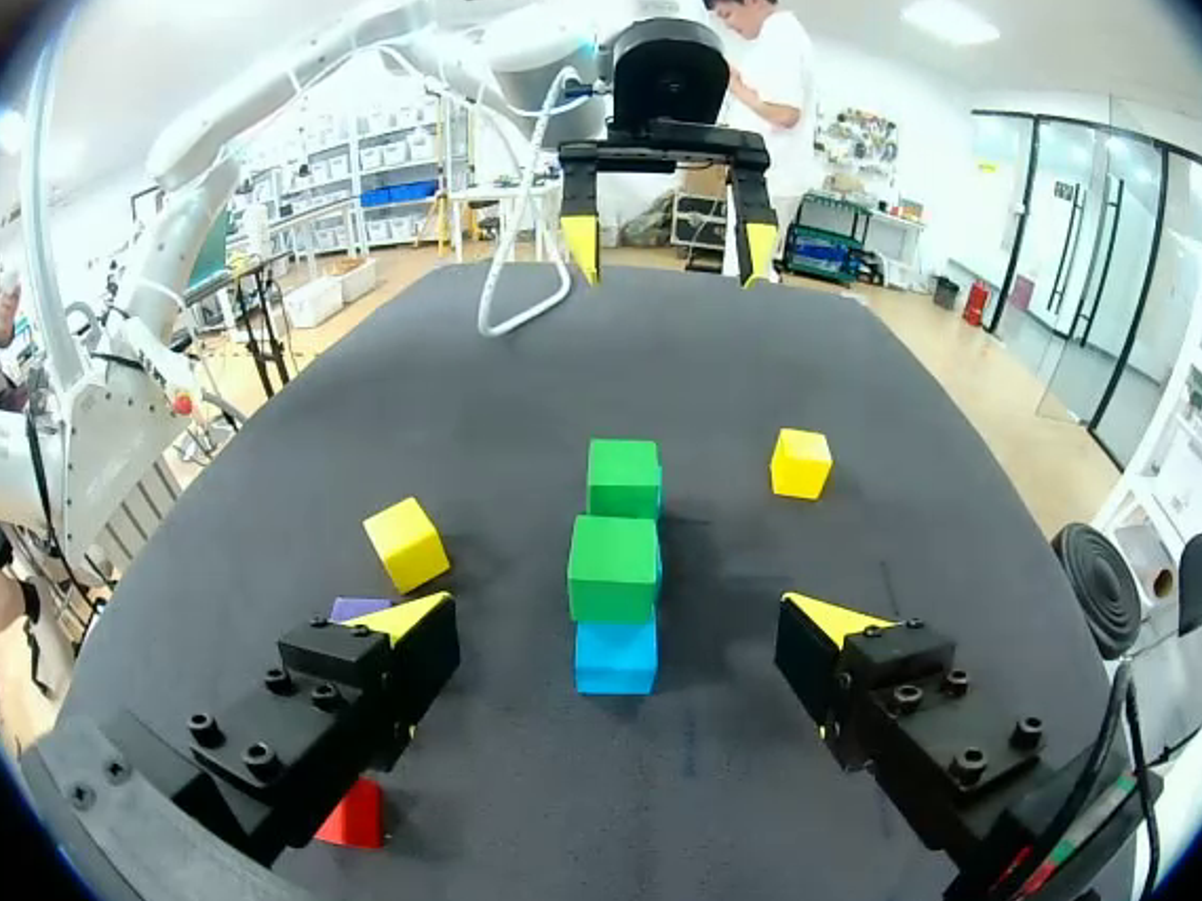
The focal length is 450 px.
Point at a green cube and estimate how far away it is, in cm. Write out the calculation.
Location: (612, 556)
Endpoints: (568, 569), (656, 569)
Span in pixels = 656 - 568 = 88 px
Real span ~ 3.0 cm
Distance from the camera = focal length * real span / span in pixels = 450 * 3.0 / 88 = 15.3 cm
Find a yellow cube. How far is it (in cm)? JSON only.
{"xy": [401, 532], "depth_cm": 18.5}
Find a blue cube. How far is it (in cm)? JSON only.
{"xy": [616, 655], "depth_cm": 15.1}
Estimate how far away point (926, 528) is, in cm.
24.2
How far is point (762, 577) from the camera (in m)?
0.21
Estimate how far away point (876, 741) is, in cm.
5.4
